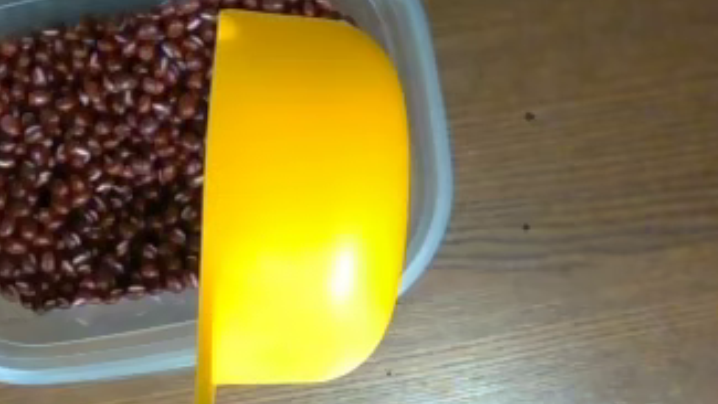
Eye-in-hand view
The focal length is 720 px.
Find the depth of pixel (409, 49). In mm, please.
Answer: approximately 203 mm
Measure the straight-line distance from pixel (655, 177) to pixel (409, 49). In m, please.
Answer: approximately 0.151 m
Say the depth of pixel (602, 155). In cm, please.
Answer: approximately 30.5 cm
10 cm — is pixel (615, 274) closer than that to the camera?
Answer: no
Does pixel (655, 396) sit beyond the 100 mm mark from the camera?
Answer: yes
